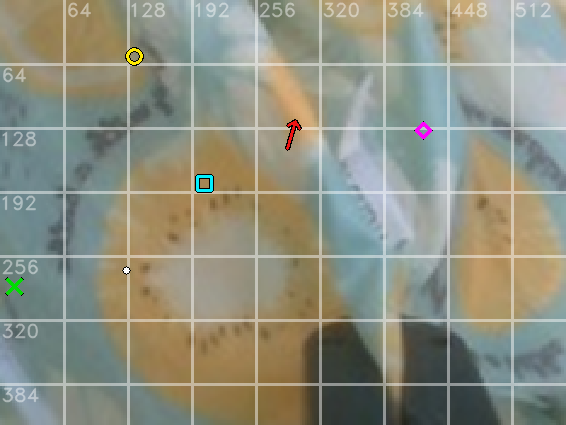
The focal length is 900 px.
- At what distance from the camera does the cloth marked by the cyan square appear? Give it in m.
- The camera is 0.116 m from the cloth marked by the cyan square.
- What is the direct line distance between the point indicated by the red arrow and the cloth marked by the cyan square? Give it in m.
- ~0.017 m
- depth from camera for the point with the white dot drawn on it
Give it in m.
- Its depth is about 0.119 m.
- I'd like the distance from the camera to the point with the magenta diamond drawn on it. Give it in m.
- Around 0.128 m.
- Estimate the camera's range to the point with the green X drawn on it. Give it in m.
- I'd say 0.129 m.
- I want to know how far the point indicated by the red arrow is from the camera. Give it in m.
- That's 0.105 m.
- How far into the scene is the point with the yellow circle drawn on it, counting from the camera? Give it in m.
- That's 0.120 m.
